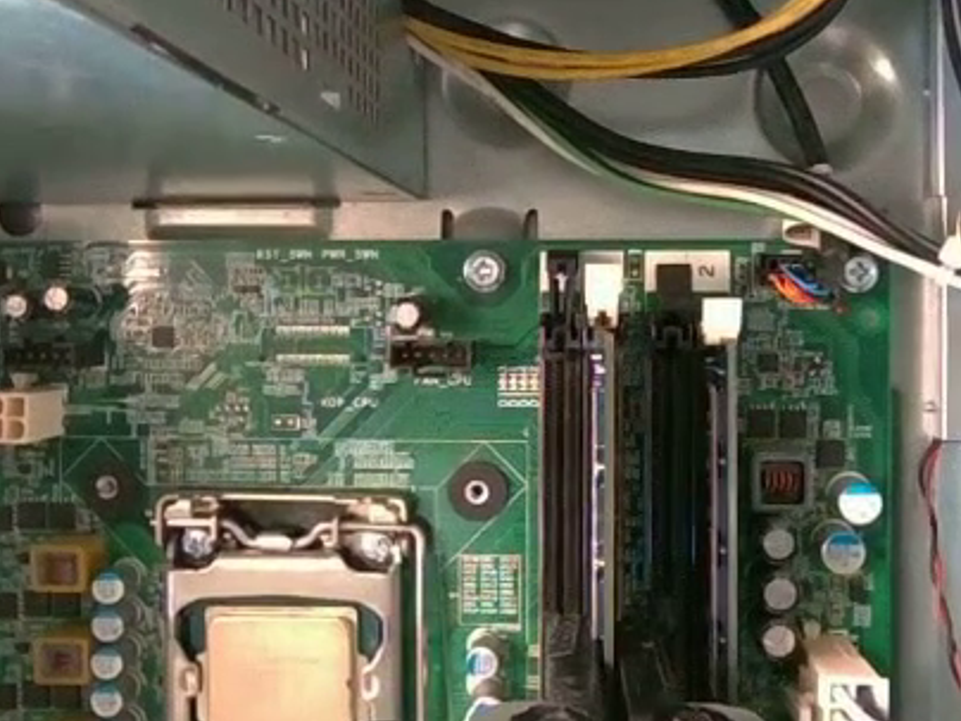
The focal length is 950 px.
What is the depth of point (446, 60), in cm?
17.6
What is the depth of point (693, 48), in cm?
15.7
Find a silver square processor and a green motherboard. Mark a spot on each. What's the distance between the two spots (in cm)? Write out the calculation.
Silver square processor: pixel (272, 686), depth ~ 18.2 cm
Green motherboard: pixel (262, 398), depth ~ 18.8 cm
Difference across the image ~ 5.5 cm
Depth difference = 18.8 - 18.2 = 0.6 cm
Distance = sqrt(difference across the image**2 + depth difference**2) = sqrt(5.5**2 + 0.6**2) = 5.5 cm
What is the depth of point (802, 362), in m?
0.183
